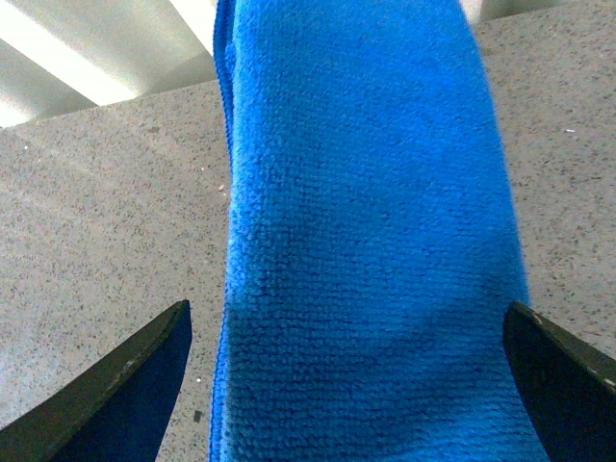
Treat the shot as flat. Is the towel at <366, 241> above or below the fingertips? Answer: Above.
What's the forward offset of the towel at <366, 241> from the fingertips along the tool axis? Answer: ~0.7in.
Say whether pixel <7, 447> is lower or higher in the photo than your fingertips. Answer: Lower.
